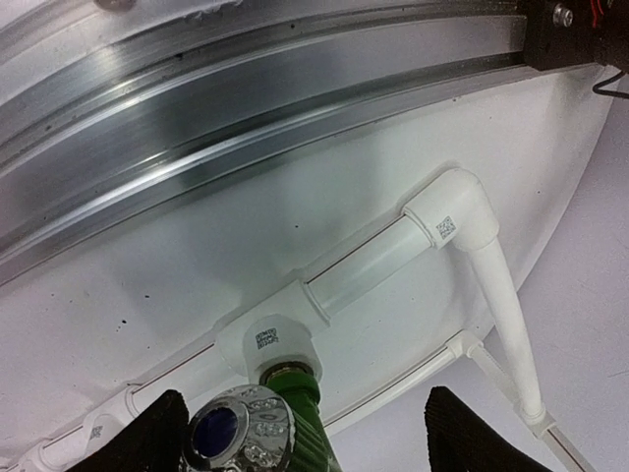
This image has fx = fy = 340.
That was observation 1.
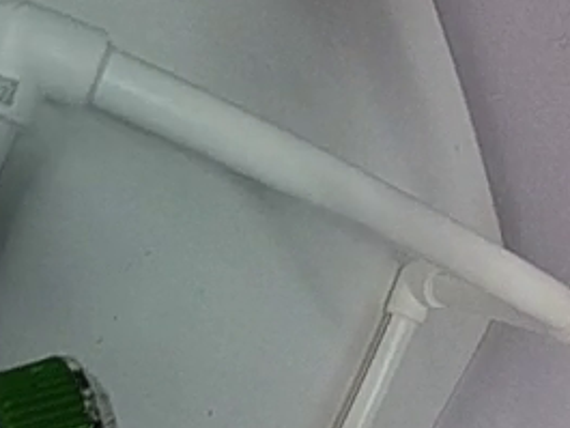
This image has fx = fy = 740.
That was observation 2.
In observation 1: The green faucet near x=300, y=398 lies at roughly 14.5 cm from the camera.
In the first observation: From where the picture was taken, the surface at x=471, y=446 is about 6.2 cm away.
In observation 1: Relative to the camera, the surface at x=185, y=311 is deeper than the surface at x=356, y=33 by 7.7 cm.
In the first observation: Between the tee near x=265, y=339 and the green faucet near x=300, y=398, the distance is 3.7 cm.
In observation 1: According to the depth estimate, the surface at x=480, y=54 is 13.2 cm from the camera.
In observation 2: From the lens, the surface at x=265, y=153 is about 30.9 cm away.
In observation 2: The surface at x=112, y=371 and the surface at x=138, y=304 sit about 3.9 cm from each other.
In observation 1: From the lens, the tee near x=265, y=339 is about 16.8 cm away.
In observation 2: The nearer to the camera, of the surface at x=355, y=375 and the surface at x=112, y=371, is the surface at x=112, y=371.
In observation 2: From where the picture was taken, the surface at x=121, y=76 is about 27.7 cm away.
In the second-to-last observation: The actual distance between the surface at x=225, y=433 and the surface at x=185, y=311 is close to 11.1 cm.
